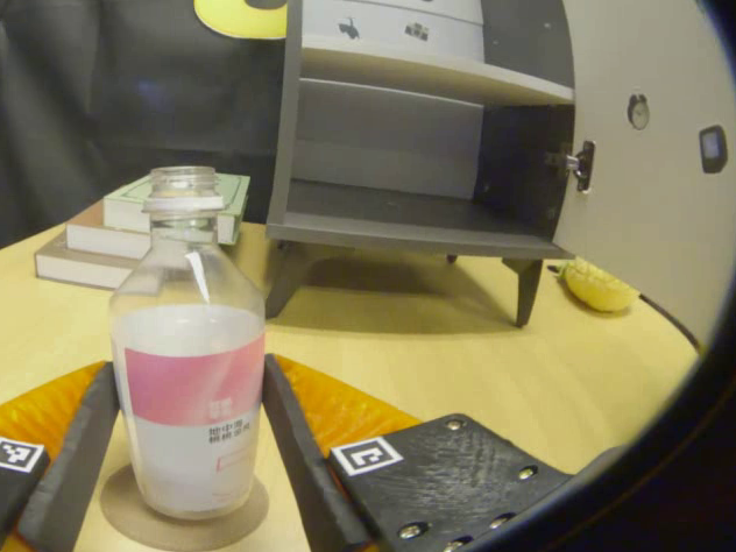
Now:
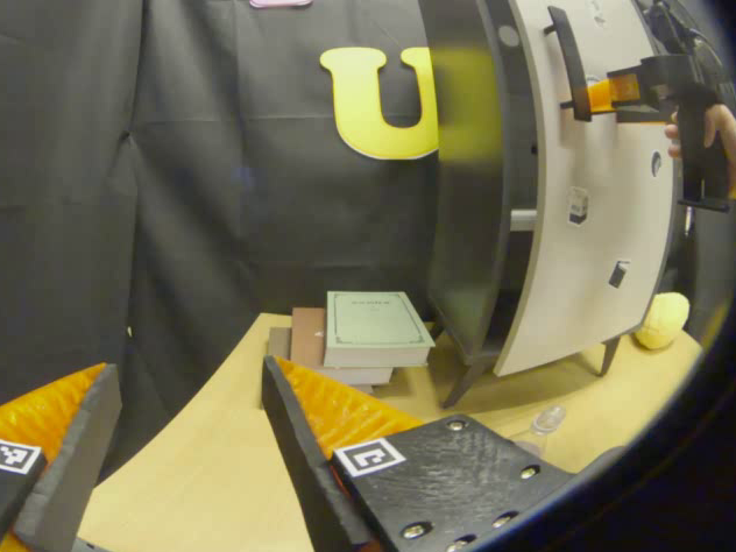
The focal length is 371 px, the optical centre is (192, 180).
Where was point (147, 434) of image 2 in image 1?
hidden
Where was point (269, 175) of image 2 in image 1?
[123, 57]
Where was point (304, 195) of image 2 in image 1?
[155, 76]
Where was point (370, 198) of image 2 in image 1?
[226, 78]
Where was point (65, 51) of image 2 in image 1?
out of view
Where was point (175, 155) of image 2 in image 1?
[38, 42]
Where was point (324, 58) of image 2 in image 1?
out of view
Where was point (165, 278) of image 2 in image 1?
[23, 167]
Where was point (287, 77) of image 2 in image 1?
out of view
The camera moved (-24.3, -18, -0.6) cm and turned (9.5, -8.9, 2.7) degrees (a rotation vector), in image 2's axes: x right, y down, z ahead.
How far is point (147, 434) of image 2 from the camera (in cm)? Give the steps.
In image 1: hidden, so can't triangulate
Estimated depth ≈ 98.4 cm
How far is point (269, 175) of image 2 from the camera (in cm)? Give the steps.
In image 1: (123, 57)
Lens distortion: too large to triangulate
Estimated depth ≈ 94.2 cm
